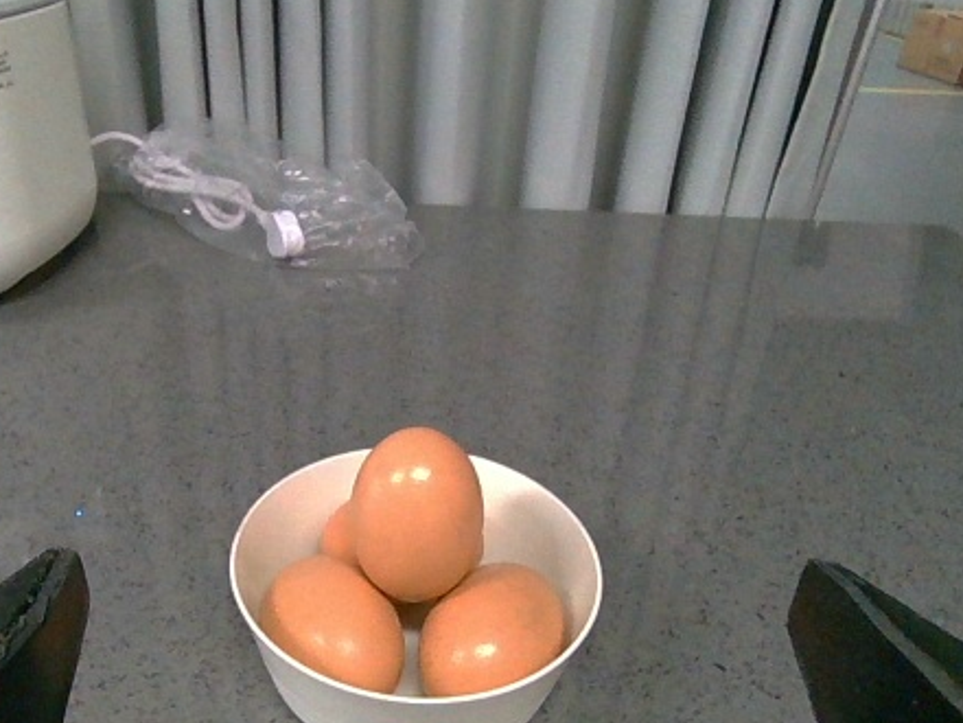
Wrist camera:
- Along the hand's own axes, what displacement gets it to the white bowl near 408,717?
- right by 0.7 centimetres, down by 13.1 centimetres and forward by 8.8 centimetres
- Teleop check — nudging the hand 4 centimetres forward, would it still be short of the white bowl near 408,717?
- yes
